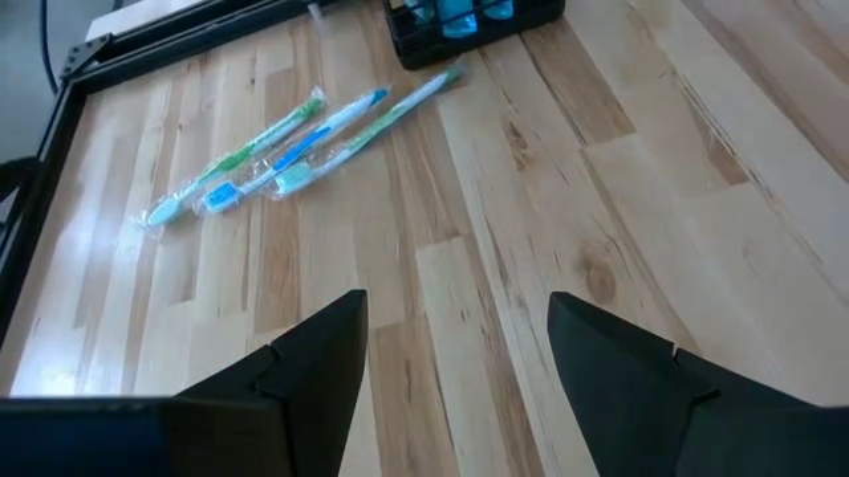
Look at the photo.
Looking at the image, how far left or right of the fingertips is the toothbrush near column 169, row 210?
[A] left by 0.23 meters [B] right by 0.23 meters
[A]
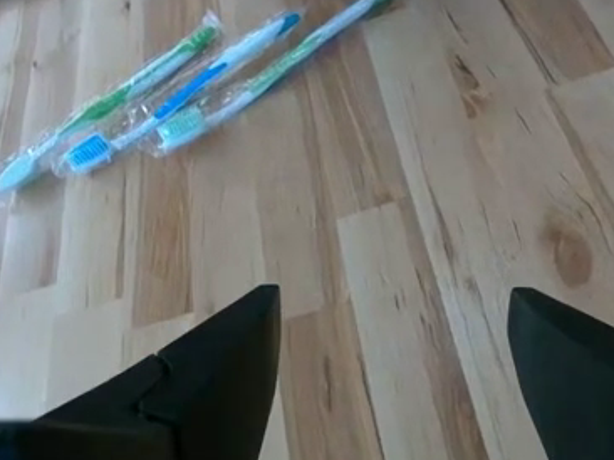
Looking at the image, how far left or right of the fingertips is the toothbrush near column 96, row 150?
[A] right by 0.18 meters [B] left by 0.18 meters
[B]
